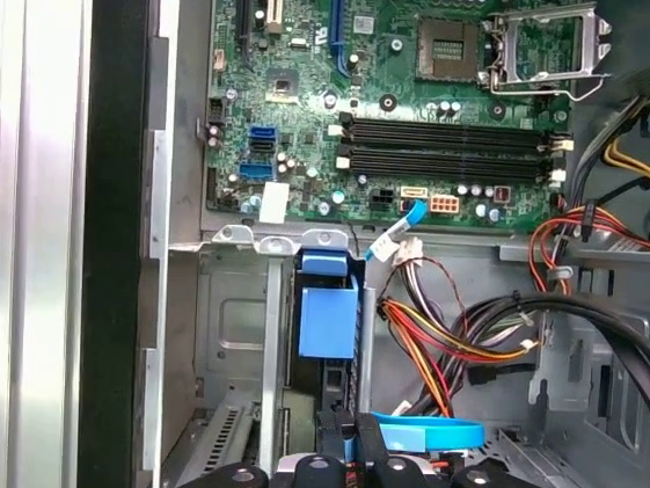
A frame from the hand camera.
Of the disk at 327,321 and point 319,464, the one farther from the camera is the disk at 327,321.
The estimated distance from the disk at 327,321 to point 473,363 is 20.1 cm.
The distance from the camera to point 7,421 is 32.4 cm.
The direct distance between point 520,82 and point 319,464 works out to 28.5 cm.
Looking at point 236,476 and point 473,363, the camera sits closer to point 236,476.
